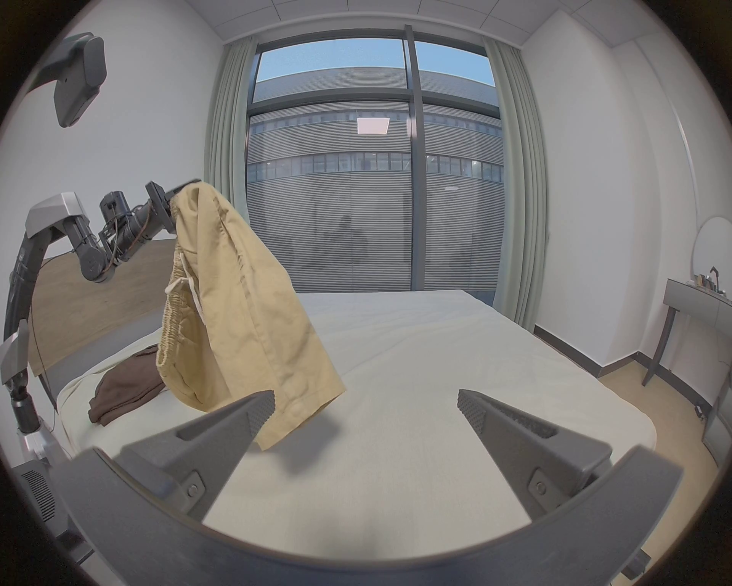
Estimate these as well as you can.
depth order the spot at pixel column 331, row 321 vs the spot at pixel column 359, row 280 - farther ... The spot at pixel column 359, row 280
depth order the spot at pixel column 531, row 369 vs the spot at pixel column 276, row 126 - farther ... The spot at pixel column 276, row 126
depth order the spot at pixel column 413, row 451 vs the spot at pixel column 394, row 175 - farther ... The spot at pixel column 394, row 175
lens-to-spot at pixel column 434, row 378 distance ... 21 inches
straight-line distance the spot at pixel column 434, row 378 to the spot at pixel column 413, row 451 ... 9 inches
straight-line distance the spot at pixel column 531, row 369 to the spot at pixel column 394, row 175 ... 60 inches
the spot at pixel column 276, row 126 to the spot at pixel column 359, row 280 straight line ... 59 inches
